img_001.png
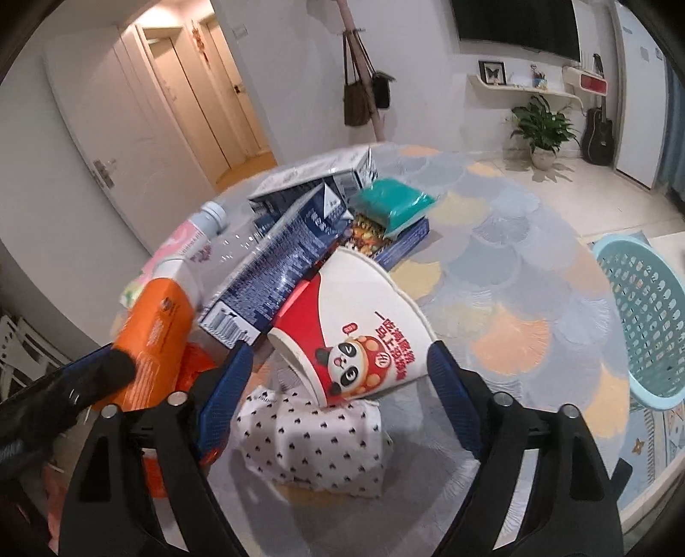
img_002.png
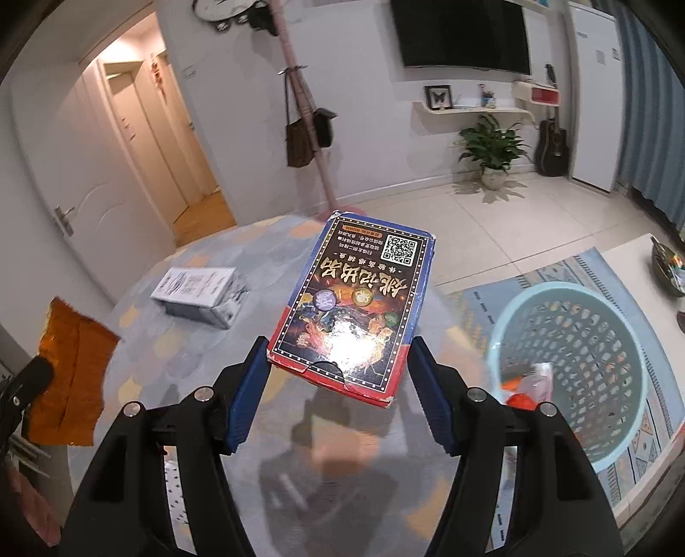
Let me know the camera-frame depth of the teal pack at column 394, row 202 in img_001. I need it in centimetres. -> 18.0 cm
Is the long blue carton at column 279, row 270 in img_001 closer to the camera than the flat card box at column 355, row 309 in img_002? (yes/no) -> No
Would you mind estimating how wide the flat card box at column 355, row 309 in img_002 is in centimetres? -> 5.7 cm
